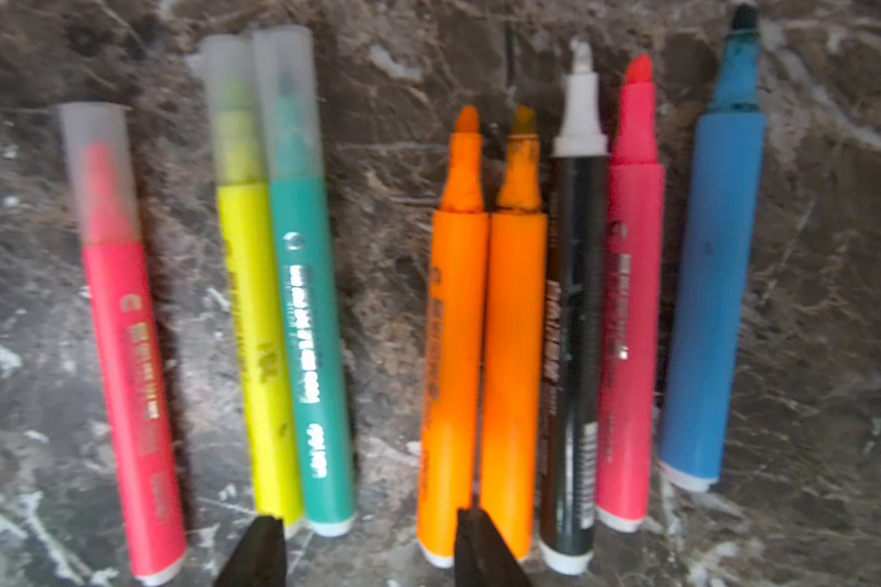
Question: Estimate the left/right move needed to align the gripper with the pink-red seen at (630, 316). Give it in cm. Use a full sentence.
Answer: In the left-right direction, the pink-red seen at (630, 316) is displaced from the claw by 6.9 cm to the right.

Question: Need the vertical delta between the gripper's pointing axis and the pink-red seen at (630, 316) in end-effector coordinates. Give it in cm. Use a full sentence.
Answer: In the gripper frame, the pink-red seen at (630, 316)'s up/down displacement from the approach line is 1.5 cm up.

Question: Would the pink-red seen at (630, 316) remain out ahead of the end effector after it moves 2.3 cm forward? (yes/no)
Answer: Yes.

